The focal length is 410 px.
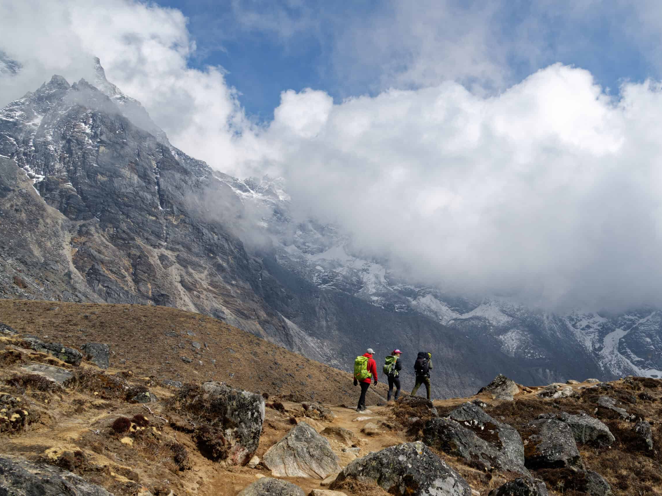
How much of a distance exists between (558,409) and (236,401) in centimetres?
2022

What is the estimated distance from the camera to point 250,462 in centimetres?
1327

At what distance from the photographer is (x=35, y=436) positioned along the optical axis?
9.73 m

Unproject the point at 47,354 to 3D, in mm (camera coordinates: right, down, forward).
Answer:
(-12123, 4578, 18026)

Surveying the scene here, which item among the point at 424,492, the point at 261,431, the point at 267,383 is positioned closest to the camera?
the point at 424,492

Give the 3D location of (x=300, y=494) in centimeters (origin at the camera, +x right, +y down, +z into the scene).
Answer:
(-75, 621, 1030)

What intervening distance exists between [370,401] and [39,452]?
7355 centimetres

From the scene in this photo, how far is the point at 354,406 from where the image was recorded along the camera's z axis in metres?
29.2

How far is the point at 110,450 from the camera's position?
1027 cm

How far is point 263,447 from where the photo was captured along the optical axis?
14.5 m

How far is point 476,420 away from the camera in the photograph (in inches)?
759

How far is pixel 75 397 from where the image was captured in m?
13.6

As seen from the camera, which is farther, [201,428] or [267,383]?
[267,383]

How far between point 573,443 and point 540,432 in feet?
5.37

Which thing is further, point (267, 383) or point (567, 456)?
point (267, 383)

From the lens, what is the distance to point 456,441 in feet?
55.7

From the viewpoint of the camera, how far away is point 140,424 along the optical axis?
11813mm

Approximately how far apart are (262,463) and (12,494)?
26.6 feet

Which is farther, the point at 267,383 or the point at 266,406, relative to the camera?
the point at 267,383

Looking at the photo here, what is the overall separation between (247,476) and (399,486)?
4.44 meters

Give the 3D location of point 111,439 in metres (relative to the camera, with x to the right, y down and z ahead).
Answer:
(-5.63, 4.96, 10.76)

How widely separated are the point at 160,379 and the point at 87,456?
26507 millimetres

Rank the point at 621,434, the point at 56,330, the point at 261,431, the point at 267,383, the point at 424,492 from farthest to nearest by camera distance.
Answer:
the point at 267,383 > the point at 56,330 > the point at 621,434 > the point at 261,431 > the point at 424,492
